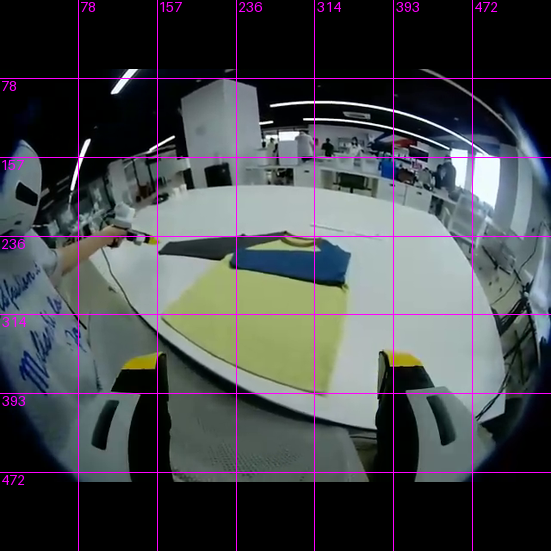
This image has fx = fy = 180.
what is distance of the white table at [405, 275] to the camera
approx. 15.9 in
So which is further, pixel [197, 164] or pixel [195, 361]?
pixel [197, 164]
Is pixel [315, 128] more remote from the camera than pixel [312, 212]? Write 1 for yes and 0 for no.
1
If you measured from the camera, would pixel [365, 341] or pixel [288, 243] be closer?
pixel [365, 341]
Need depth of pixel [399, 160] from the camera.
approx. 154.8 in
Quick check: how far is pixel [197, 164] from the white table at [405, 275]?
approx. 138.7 in
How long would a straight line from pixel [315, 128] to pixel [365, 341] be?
approx. 298.8 in
